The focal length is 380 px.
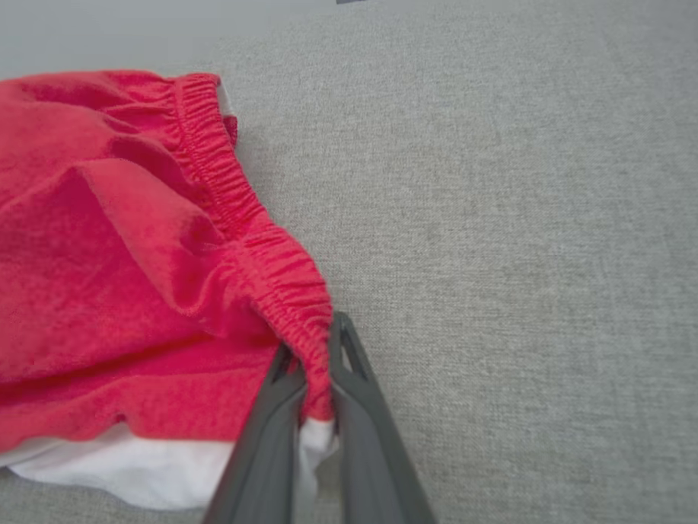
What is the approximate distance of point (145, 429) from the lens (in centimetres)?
10.4

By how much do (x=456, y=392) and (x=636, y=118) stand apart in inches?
5.55

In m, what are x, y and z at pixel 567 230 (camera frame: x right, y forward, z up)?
(0.077, 0.139, 0.011)

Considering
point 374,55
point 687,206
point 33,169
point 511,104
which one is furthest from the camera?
point 374,55

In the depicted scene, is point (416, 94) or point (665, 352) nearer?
point (665, 352)

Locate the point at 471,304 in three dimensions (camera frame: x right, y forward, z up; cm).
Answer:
(4.1, 13.1, -1.4)

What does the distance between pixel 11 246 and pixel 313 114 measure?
15.2 centimetres

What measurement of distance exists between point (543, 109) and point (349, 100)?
3.73 inches

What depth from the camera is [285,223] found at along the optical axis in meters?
0.160

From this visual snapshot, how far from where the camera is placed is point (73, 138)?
107 mm

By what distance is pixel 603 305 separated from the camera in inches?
4.96

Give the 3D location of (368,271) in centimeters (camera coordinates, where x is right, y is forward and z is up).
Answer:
(0.6, 14.1, -0.3)

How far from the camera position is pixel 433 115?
0.187 meters

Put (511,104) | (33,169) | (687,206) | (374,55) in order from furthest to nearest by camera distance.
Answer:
(374,55) → (511,104) → (687,206) → (33,169)

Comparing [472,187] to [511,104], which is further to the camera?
[511,104]

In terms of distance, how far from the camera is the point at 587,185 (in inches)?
5.82

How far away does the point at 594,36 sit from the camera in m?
0.210

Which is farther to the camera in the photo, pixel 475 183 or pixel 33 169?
pixel 475 183

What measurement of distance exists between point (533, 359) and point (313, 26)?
0.894 ft

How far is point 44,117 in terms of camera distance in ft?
0.347

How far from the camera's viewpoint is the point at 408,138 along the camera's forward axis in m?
0.179

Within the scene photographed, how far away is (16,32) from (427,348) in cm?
84.5

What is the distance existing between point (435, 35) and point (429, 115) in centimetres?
8.7
